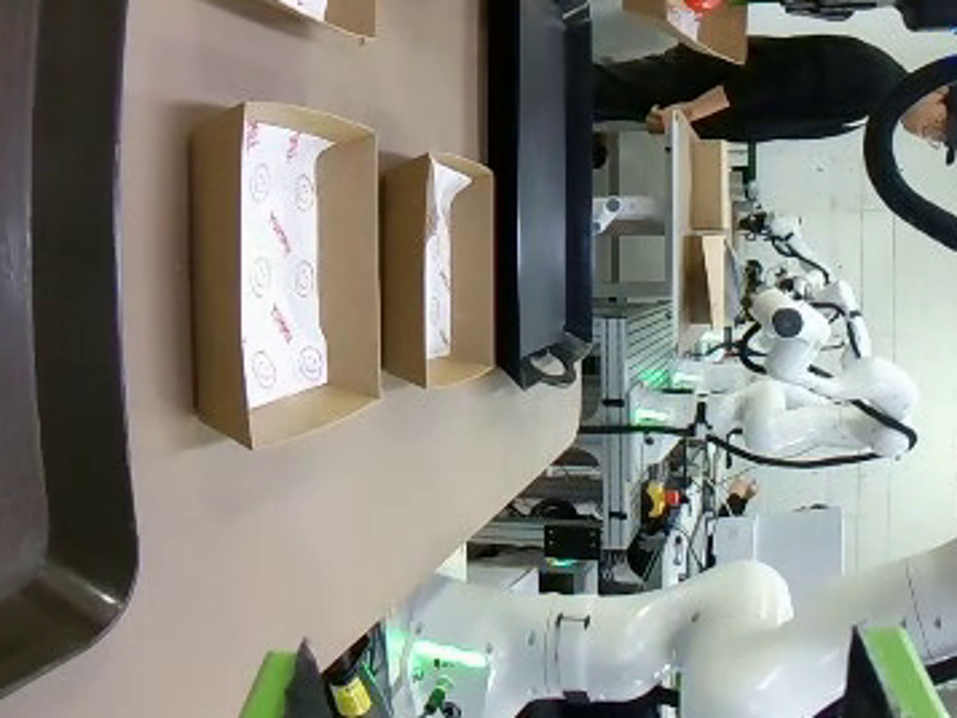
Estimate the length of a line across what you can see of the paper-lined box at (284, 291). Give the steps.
Real span ≈ 15.8 cm
Endpoints: (281, 105), (288, 437)
Span in pixels = √((288 - 281)² + (437 - 105)²) = 332 px
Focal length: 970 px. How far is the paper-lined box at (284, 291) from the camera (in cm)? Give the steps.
Distance from the camera = focal length · real span / span in pixels = 970 · 15.8 / 332 = 46.2 cm
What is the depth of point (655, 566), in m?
2.689
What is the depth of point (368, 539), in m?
0.579
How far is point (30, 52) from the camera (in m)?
0.280
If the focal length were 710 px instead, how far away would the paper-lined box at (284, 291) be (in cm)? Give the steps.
Distance from the camera = focal length · real span / span in pixels = 710 · 15.8 / 332 = 33.8 cm
